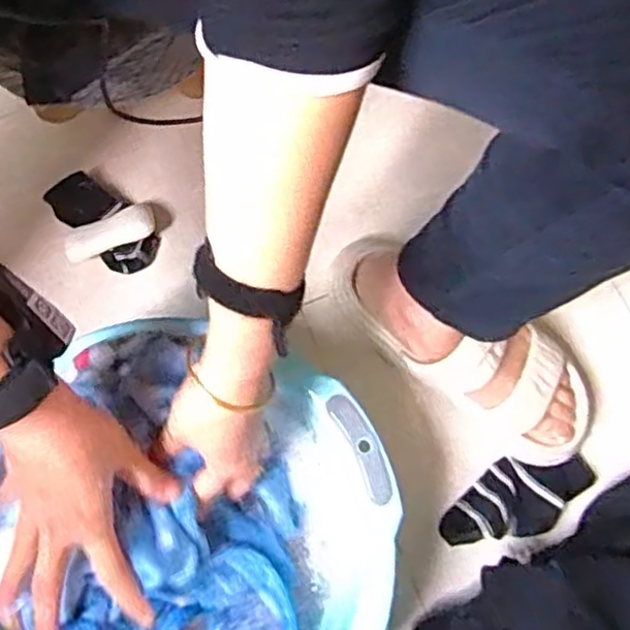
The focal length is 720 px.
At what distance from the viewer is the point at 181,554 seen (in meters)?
0.485

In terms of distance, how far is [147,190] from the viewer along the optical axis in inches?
26.66

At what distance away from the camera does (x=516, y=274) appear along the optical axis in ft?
1.409

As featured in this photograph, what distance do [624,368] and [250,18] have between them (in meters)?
0.517

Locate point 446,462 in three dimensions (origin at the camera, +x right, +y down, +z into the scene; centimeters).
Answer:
(11.3, 12.5, 65.2)

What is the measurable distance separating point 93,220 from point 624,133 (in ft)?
1.624

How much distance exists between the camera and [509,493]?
63.5cm

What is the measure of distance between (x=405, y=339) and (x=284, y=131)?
1.030 ft

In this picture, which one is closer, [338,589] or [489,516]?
[338,589]

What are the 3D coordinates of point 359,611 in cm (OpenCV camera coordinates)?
(2.9, 20.4, 52.7)

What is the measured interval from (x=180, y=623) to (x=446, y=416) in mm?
276

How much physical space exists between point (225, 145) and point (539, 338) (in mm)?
380

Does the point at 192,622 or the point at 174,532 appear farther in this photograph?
the point at 192,622

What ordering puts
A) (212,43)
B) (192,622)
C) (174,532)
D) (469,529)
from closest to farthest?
(212,43) → (174,532) → (192,622) → (469,529)

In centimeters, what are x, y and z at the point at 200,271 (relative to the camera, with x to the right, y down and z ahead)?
(-6.7, -2.7, 41.5)

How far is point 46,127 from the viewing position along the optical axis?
2.207 feet

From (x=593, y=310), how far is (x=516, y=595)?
0.268 meters

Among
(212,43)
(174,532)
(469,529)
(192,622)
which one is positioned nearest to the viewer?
(212,43)

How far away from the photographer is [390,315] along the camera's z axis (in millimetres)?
604

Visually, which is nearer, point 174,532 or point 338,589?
point 174,532

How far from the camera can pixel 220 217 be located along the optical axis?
1.264ft

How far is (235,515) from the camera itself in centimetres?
54.2

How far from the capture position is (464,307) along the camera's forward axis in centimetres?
51.6
